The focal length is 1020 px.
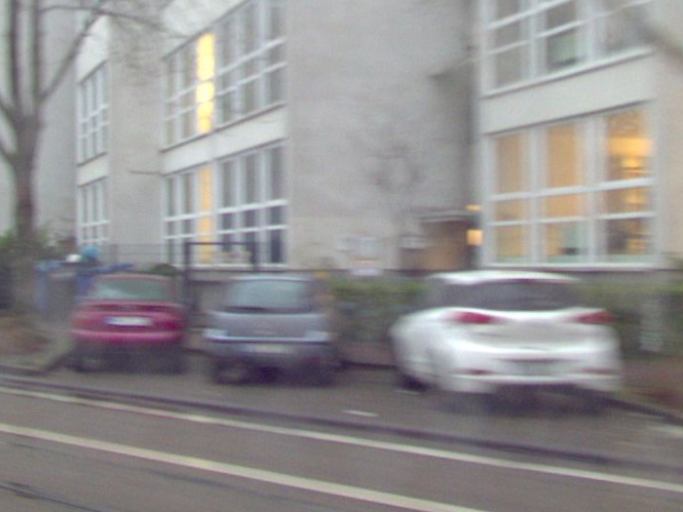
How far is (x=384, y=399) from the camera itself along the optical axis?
40.8ft

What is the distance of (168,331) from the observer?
14.3 m

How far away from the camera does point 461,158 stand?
2485 centimetres

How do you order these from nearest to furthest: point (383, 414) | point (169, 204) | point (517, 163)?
point (383, 414) → point (517, 163) → point (169, 204)

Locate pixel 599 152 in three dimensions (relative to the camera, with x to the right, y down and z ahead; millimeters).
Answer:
(4811, -1892, 19506)

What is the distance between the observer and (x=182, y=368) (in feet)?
47.7

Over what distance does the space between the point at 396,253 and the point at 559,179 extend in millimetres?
4024

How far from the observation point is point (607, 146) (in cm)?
1950

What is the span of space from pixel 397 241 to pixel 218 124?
6824 millimetres

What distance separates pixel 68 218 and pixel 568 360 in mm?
31080

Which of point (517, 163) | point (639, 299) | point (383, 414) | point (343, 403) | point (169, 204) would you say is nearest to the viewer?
point (383, 414)

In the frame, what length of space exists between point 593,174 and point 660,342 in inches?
357

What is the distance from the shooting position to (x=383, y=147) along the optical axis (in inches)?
943

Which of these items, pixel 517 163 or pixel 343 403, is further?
pixel 517 163

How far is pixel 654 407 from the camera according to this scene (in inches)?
429

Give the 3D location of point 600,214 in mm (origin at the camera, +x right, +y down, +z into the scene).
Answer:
(4819, -746, 19441)

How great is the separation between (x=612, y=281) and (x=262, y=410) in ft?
32.8

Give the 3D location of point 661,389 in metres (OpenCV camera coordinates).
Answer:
(3.92, 1.59, 12.89)

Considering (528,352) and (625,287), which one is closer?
(528,352)

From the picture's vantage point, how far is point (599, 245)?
63.9 feet

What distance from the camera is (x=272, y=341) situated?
12769 millimetres

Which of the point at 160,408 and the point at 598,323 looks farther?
the point at 160,408

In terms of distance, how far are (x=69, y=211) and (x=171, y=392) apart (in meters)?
27.4
